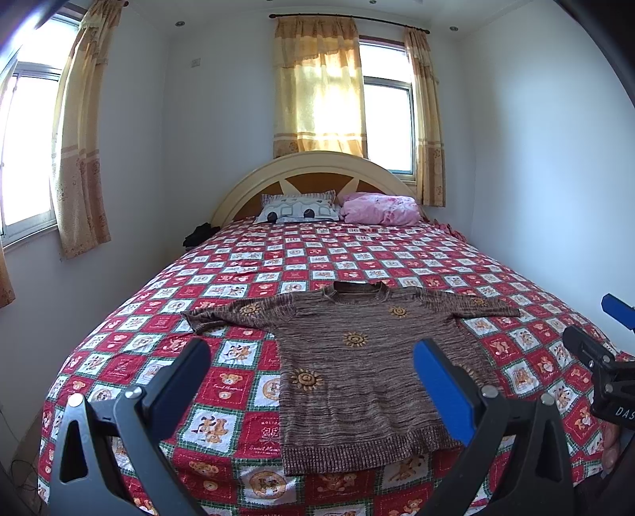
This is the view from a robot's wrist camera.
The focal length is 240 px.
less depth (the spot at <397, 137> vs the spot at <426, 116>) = The spot at <426, 116>
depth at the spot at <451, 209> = 2.0 metres
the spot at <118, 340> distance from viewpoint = 0.4 metres
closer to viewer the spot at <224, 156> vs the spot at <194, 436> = The spot at <194, 436>
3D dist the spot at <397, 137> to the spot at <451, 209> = 0.9 metres
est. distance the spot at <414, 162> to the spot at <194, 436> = 2.4 metres
